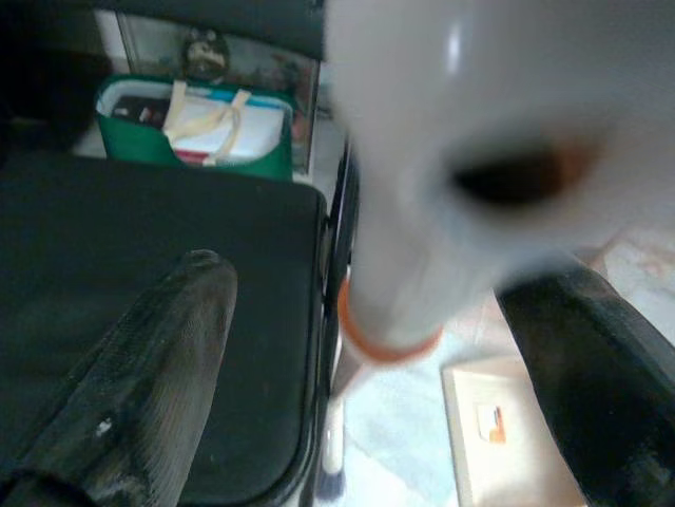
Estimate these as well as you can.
What depth would a depth sensor at the camera report for the surface at 434,157? No need to be exact. Reply in plain English. Answer: 70 millimeters.
Give me the depth of the surface at 391,438. No need to be exact. Reply in plain English. Answer: Roughly 743 millimeters from the viewpoint.
The surface at 151,481 is how far from the camera? No need to be exact. Reply in plain English. Answer: That's 63 millimeters.
